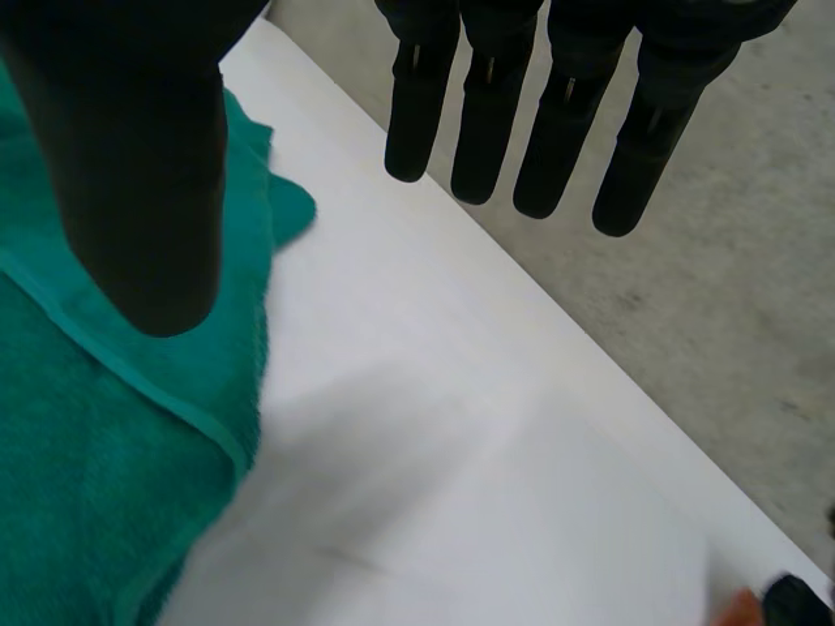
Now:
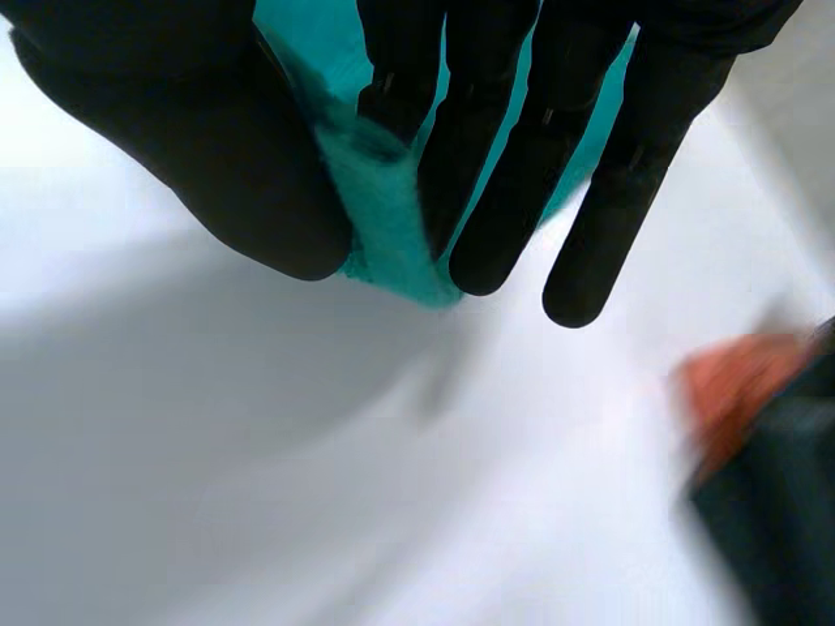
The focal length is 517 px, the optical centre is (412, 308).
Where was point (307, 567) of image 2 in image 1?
out of view
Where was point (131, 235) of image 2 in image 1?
out of view
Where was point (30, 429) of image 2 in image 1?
out of view
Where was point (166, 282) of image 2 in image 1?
out of view
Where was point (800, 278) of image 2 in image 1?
[723, 506]
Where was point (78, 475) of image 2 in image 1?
out of view
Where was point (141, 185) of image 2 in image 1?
out of view
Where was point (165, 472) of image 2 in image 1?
out of view
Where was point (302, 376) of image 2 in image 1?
out of view
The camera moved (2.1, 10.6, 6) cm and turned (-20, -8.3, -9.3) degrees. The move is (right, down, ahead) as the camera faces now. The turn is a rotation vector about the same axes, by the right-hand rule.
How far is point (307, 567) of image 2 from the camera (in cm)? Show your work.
Match in image 1: out of view, so can't triangulate
Depth by eye ≈ 16.3 cm
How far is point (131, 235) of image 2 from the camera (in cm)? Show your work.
Match in image 1: out of view, so can't triangulate
Depth by eye ≈ 16.9 cm
